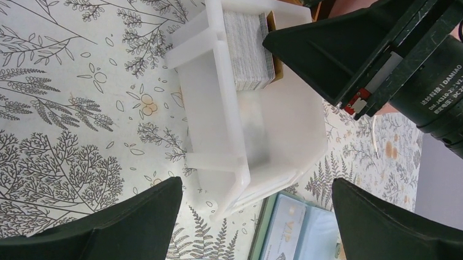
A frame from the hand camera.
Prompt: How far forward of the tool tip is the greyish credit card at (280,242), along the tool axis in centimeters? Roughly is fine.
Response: 4cm.

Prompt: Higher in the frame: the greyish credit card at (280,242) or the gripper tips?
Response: The gripper tips.

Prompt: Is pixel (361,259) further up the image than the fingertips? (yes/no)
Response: No.

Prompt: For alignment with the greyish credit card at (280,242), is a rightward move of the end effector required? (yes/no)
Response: Yes.

